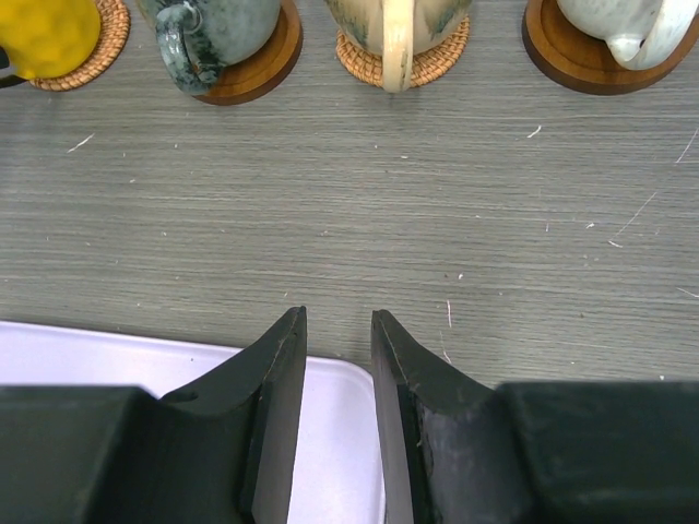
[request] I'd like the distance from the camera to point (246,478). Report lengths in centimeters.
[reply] Its depth is about 6.1 centimeters.
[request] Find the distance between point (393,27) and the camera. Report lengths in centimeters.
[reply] Around 22.5 centimeters.
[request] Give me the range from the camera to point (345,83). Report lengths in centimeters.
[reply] Point (345,83) sits about 31.6 centimeters away.
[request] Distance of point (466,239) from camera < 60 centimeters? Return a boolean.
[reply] true
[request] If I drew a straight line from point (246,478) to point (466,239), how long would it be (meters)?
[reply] 0.238 meters or so.
